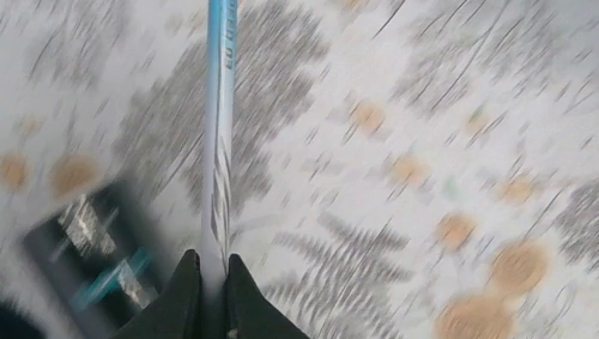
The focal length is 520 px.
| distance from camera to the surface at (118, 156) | 28.0 centimetres |
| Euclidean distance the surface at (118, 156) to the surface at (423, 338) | 20.0 centimetres |
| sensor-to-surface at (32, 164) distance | 28.0 centimetres |
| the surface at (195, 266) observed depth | 12.5 centimetres |
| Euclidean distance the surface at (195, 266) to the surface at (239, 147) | 16.0 centimetres |
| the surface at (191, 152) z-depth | 28.0 centimetres |
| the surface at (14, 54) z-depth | 27.1 centimetres |
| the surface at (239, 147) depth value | 28.0 centimetres |
